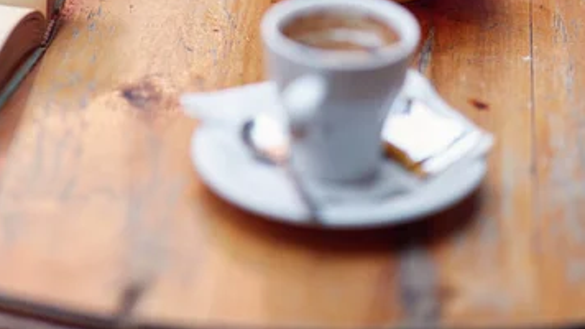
Can u tell how long the white saucer located at (x=283, y=194) is
=> 12.5 cm
Please report the distance between the lens and the white espresso cup located at (x=337, y=76).
=> 75.2 cm
From where this photo was taken, how far away is the white saucer located at (x=283, y=194)?
=> 77.5 cm
